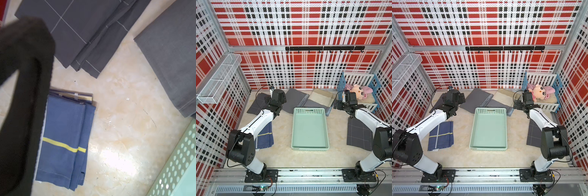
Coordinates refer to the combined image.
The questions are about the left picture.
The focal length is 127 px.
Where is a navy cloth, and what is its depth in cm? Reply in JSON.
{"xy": [63, 130], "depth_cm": 28.4}
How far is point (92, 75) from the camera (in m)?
0.27
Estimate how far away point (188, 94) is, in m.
0.23
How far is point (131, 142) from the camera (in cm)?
28.8
